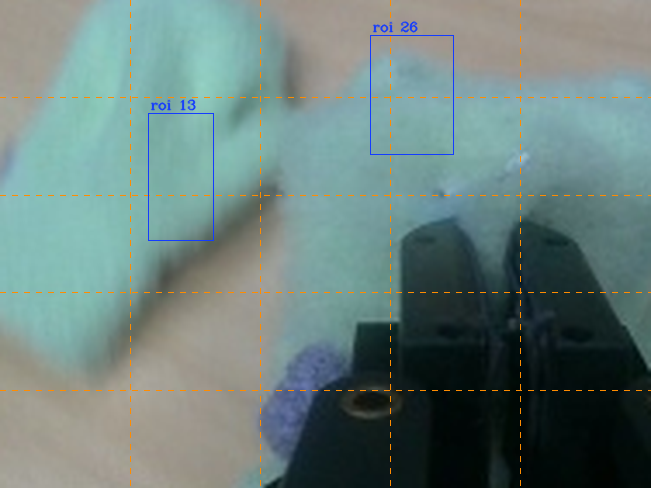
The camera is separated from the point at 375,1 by 9.7 inches.
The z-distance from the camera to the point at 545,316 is 3.2 inches.
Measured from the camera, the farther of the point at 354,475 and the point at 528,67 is the point at 528,67.
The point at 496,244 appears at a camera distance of 4.8 inches.
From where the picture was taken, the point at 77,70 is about 8.7 inches away.
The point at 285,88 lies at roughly 9.2 inches from the camera.
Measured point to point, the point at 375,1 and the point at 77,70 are 3.7 inches apart.
